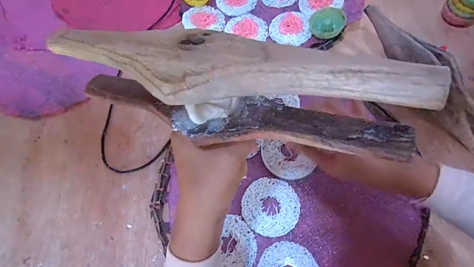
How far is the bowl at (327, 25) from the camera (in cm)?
47.1
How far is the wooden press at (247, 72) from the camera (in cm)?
18.2
